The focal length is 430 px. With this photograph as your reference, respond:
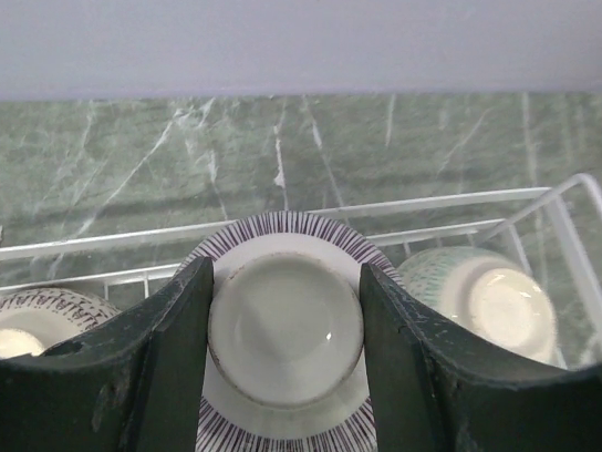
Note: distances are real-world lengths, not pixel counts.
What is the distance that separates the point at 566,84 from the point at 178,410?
20.33 inches

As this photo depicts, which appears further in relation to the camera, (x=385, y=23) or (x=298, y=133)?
(x=298, y=133)

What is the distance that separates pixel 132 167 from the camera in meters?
0.359

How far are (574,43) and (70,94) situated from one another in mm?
464

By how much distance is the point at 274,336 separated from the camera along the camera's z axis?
0.137 metres

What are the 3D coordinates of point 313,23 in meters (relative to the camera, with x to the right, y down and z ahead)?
(0.010, -0.159, 0.337)

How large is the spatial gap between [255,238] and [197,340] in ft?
0.160

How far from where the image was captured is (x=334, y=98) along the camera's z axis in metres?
0.419

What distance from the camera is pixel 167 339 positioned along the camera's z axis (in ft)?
0.297

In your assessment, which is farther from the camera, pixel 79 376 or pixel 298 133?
pixel 298 133

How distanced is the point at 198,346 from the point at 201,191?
25.4cm

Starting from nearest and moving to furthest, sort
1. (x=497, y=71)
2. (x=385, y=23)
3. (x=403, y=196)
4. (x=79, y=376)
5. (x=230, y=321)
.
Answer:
1. (x=79, y=376)
2. (x=230, y=321)
3. (x=385, y=23)
4. (x=403, y=196)
5. (x=497, y=71)

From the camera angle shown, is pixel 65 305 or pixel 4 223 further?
pixel 4 223

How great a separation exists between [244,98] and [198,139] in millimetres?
61

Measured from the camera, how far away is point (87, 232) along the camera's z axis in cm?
33.3

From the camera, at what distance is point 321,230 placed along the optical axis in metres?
0.163

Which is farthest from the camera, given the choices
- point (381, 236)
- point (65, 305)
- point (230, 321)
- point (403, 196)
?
point (403, 196)

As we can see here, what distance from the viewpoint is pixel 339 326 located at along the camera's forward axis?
5.40 inches

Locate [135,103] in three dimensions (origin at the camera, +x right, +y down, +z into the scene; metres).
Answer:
(-0.149, -0.110, 0.383)

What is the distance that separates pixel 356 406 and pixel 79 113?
348 millimetres

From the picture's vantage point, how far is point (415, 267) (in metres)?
0.288

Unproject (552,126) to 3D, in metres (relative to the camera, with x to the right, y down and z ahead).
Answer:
(0.261, -0.103, 0.448)

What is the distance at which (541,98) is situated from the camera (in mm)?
462
